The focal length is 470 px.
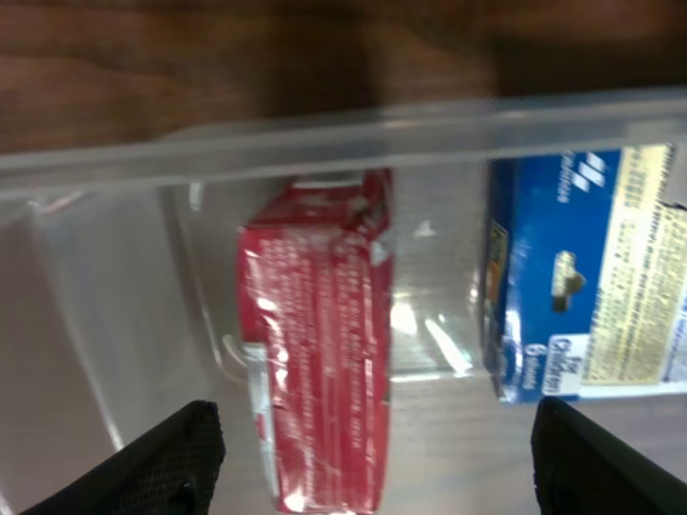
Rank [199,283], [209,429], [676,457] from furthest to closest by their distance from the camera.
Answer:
[676,457] > [199,283] > [209,429]

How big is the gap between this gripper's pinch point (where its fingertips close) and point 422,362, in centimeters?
10.8

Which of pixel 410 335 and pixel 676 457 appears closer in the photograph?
pixel 410 335

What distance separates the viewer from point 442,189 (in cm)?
16.6

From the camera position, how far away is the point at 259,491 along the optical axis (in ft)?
0.775

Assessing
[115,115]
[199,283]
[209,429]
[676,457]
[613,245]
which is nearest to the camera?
[209,429]

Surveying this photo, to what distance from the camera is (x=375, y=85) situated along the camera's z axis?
0.502 feet

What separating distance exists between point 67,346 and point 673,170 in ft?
0.770

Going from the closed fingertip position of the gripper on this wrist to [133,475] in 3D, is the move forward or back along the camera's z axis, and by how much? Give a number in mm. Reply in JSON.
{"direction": "back", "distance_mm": 17}

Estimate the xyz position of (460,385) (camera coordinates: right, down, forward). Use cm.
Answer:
(5.2, 5.7, 20.3)

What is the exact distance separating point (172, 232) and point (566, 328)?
0.146m

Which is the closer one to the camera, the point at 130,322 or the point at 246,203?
the point at 246,203

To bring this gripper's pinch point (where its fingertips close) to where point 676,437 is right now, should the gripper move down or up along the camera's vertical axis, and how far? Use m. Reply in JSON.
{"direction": "down", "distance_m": 0.051}

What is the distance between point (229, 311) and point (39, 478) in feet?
0.479

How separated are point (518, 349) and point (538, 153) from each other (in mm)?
67

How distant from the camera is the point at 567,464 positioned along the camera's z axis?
8.0cm

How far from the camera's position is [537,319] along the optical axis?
0.499 ft

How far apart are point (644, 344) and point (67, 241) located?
0.216 metres

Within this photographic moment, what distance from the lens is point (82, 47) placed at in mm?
154

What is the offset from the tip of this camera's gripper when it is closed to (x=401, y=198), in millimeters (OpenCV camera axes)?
(17, -55, 72)

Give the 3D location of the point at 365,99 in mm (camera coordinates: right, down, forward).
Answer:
(8, -53, 155)

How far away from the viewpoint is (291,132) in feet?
0.528

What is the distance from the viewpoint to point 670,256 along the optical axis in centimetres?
14.2

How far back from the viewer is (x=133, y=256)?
0.185 m

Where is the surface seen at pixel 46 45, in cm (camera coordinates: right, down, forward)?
(-9.6, -6.9, 15.5)

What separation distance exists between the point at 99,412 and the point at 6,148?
121 millimetres
